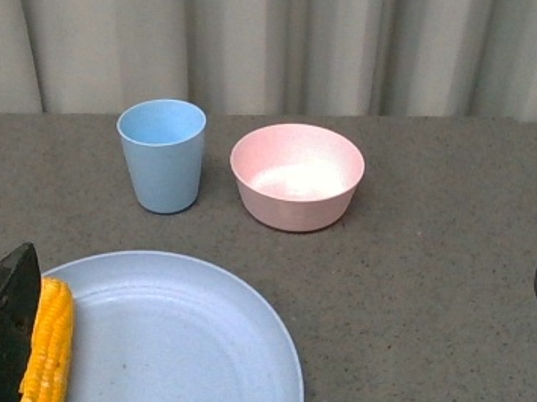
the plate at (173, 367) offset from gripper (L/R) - Left: 4.4 centimeters
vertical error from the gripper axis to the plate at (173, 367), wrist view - Down: 27.3 centimeters
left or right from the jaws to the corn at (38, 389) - Left
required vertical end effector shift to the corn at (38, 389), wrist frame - Down: 23.5 centimeters
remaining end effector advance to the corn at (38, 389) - 14.6 centimeters
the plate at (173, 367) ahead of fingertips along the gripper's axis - 19.0 centimeters
